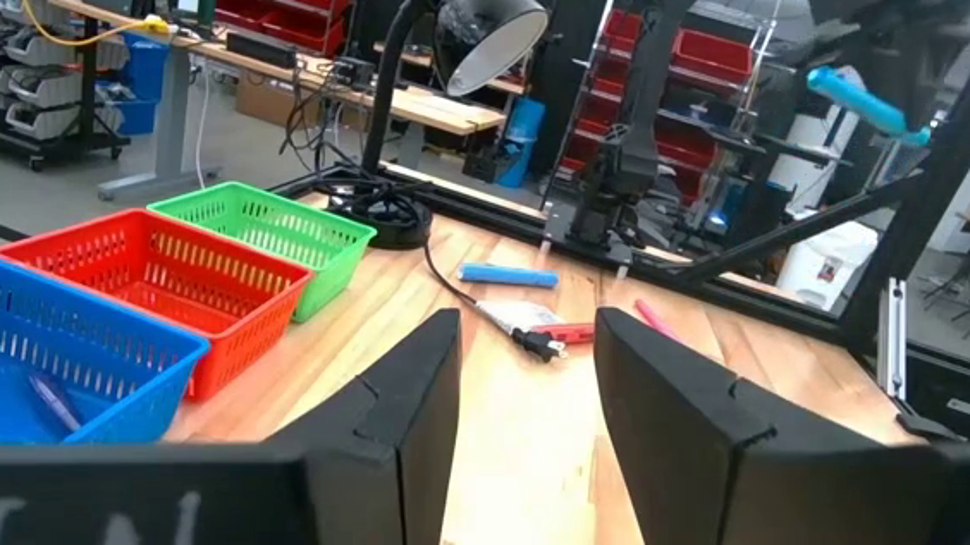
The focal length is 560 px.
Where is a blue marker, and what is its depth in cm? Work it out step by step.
Position in the image: (829, 83)
Edges: (809, 73), (928, 141)
Apparent span = √((928 − 809)² + (141 − 73)²) = 137 px
Physical span ≈ 10.9 cm
Depth = focal length × physical span ÷ apparent span = 560 × 10.9 ÷ 137 = 44.6 cm
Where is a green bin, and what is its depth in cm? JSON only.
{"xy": [298, 232], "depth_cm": 52.4}
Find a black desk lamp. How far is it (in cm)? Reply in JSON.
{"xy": [489, 19], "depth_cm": 52.7}
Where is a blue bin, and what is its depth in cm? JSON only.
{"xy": [16, 324], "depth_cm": 31.6}
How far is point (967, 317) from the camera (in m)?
4.586
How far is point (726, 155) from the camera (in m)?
4.083
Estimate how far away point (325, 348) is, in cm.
41.8
